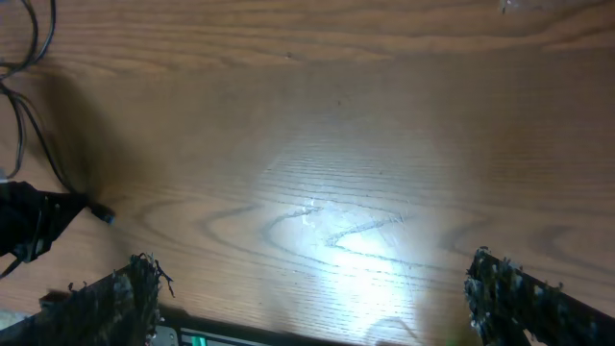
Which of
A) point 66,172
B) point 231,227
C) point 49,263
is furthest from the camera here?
point 49,263

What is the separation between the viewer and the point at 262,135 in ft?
1.310

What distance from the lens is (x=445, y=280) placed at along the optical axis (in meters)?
0.380

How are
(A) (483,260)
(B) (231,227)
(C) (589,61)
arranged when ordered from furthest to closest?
(B) (231,227)
(C) (589,61)
(A) (483,260)

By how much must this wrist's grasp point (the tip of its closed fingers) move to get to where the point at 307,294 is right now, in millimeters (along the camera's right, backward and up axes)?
(5, -341, -137)

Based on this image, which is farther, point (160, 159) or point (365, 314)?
point (160, 159)

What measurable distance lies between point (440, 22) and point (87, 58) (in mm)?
467

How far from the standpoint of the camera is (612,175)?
1.018 ft

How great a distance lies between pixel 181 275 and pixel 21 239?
20.6cm

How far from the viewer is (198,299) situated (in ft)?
1.611

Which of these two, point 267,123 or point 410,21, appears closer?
point 410,21

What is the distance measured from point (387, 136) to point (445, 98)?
0.238 feet

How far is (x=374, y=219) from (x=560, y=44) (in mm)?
258

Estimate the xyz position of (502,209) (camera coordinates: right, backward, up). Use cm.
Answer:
(22.0, -34.4, -4.2)

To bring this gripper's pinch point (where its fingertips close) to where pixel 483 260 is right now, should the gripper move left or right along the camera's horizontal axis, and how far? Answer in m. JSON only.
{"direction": "right", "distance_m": 0.050}

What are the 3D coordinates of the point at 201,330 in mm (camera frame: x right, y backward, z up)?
(-168, -504, -258)

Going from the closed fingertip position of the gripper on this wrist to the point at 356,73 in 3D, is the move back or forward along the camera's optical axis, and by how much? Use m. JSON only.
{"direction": "forward", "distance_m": 0.257}

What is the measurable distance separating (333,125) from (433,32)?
0.470ft

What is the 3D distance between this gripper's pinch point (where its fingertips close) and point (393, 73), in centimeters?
30.2

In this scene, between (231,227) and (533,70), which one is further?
(231,227)

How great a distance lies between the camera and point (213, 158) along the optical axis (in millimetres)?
425

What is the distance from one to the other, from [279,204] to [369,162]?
13.1 centimetres

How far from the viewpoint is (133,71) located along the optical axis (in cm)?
42.7

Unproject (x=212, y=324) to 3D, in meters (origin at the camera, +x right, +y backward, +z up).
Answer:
(-0.147, -0.496, -0.244)

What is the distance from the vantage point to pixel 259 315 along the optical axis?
46.7 cm

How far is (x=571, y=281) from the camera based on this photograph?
1.123 ft

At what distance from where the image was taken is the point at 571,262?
13.31 inches
